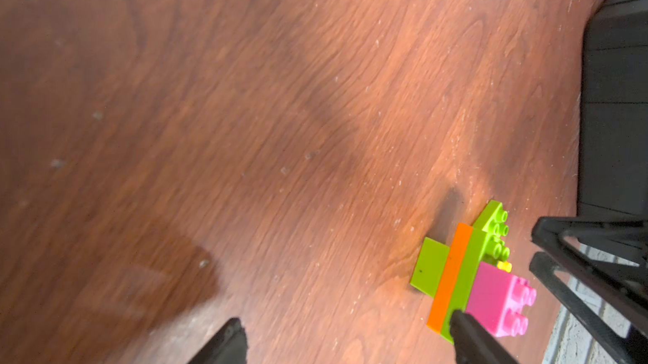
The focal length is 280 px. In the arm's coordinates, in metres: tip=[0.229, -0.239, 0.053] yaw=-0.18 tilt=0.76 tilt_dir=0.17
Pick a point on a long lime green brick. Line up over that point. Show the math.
Long lime green brick: pixel (432, 259)
Where the gripper would land: (290, 270)
Gap right in the picture ≈ 0.095 m
Gap up in the picture ≈ -0.025 m (measured parallel to the ground, though from here the point appears above the landing spot)
Picture right, in the arm's axes = (cos(yaw), sin(yaw)) = (cos(-0.18), sin(-0.18)) = (0.984, -0.179)
Picture up, in the arm's axes = (-sin(yaw), cos(yaw)) = (0.179, 0.984)
Move = gap right * picture right + gap up * picture up = 0.095 * (0.984, -0.179) + (-0.025) * (0.179, 0.984) = (0.089, -0.042) m
Target = tip + move = (0.229, -0.239) + (0.089, -0.042) = (0.318, -0.281) m
Length of the move = sqrt(0.089^2 + (-0.042)^2) = 0.098 m
Lined up before moving (within 0.02 m)? 0.098 >= 0.02, so no
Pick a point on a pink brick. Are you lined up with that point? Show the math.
Pink brick: pixel (501, 292)
Where the gripper would land: (290, 270)
Gap right in the picture ≈ 0.095 m
Gap up in the picture ≈ -0.026 m
Picture right, in the arm's axes = (cos(yaw), sin(yaw)) = (cos(-0.18), sin(-0.18)) = (0.984, -0.179)
Picture up, in the arm's axes = (-sin(yaw), cos(yaw)) = (0.179, 0.984)
Move = gap right * picture right + gap up * picture up = 0.095 * (0.984, -0.179) + (-0.026) * (0.179, 0.984) = (0.089, -0.043) m
Target = tip + move = (0.229, -0.239) + (0.089, -0.043) = (0.318, -0.282) m
Length of the move = sqrt(0.089^2 + (-0.043)^2) = 0.099 m
Lined up (within 0.02 m)? 0.099 >= 0.02, so no
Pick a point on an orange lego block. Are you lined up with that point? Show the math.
Orange lego block: pixel (460, 244)
Where the gripper would land: (290, 270)
Gap right in the picture ≈ 0.102 m
Gap up in the picture ≈ -0.013 m (measured parallel to the ground, though from here the point appears above the landing spot)
Picture right, in the arm's axes = (cos(yaw), sin(yaw)) = (cos(-0.18), sin(-0.18)) = (0.984, -0.179)
Picture up, in the arm's axes = (-sin(yaw), cos(yaw)) = (0.179, 0.984)
Move = gap right * picture right + gap up * picture up = 0.102 * (0.984, -0.179) + (-0.013) * (0.179, 0.984) = (0.098, -0.031) m
Target = tip + move = (0.229, -0.239) + (0.098, -0.031) = (0.327, -0.270) m
Length of the move = sqrt(0.098^2 + (-0.031)^2) = 0.103 m
Lined up (within 0.02 m)? 0.103 >= 0.02, so no
